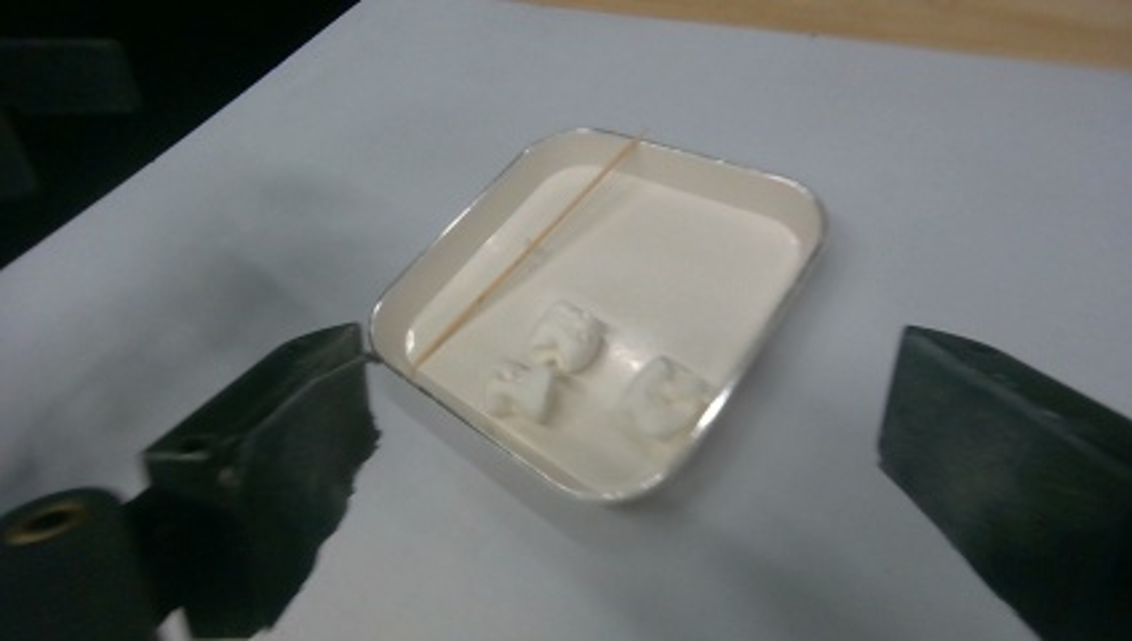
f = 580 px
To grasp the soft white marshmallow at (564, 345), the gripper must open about 2.6 cm.
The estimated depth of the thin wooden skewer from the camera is 27.2 cm.
